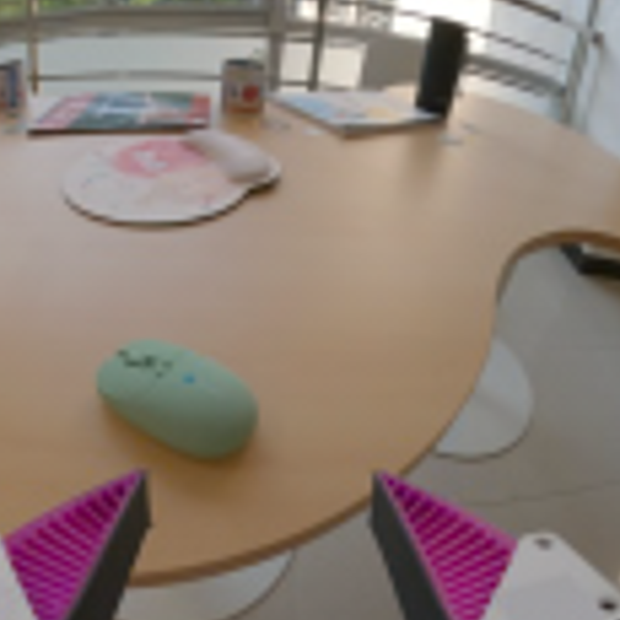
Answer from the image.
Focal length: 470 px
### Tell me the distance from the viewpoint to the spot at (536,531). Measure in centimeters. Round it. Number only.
102

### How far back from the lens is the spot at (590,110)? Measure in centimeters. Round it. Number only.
191

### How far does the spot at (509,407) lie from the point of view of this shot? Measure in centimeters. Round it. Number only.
132

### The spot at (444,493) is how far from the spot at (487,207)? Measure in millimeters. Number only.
784

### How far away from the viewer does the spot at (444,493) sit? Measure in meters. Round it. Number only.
1.09

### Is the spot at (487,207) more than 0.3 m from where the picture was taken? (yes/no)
yes

